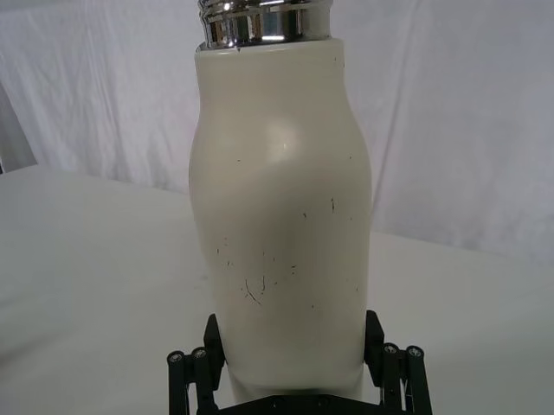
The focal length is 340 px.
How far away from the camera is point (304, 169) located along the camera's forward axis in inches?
4.02

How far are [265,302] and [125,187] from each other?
0.547m

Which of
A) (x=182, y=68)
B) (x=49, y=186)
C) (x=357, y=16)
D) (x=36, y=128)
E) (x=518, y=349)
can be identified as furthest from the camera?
(x=36, y=128)

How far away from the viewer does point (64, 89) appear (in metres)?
0.682

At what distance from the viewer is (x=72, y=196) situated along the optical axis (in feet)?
1.865

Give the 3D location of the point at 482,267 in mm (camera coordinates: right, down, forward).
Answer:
(208, 56, 347)

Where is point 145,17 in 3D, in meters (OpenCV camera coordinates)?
(-0.211, -0.308, 0.532)

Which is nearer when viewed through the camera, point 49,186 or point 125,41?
point 125,41

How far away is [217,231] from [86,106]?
697 mm

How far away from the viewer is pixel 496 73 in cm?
35.0

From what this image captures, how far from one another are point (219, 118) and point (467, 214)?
40.3 centimetres

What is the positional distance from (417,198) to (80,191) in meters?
0.545

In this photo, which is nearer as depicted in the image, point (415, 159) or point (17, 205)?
point (415, 159)

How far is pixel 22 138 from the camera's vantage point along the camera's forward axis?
2.720 ft

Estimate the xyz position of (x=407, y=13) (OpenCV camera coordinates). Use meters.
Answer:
(0.137, -0.216, 0.364)

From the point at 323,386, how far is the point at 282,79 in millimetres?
121

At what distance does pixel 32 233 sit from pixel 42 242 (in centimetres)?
4.0

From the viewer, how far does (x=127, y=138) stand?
652mm

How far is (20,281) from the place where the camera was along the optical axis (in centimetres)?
35.6

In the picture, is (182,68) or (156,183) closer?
(182,68)

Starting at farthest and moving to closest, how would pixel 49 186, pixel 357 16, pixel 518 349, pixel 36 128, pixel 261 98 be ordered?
1. pixel 36 128
2. pixel 49 186
3. pixel 357 16
4. pixel 518 349
5. pixel 261 98

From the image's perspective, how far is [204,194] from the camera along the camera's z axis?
11.2cm

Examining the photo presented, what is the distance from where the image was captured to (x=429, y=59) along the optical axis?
371 mm
